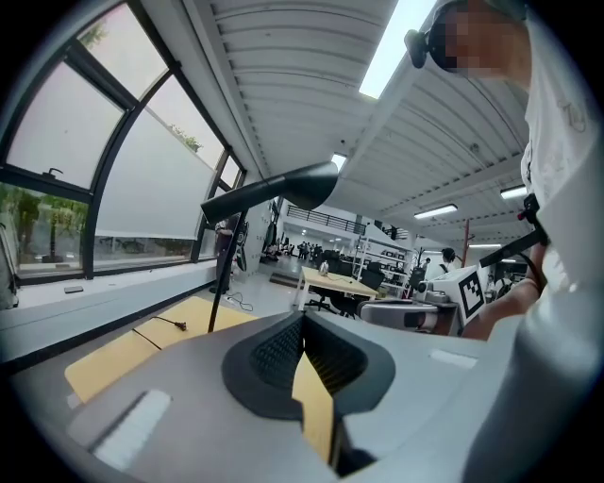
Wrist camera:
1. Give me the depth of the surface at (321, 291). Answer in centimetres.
Maybe 231.6 centimetres.
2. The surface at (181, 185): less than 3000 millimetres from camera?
Yes
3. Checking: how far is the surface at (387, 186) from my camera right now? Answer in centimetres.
287.1 centimetres, roughly.
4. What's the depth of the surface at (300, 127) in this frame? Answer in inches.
Its depth is about 75.0 inches.
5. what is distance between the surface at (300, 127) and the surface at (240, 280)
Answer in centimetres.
I get 319.5 centimetres.
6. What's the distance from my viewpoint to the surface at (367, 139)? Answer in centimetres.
The depth is 158.2 centimetres.
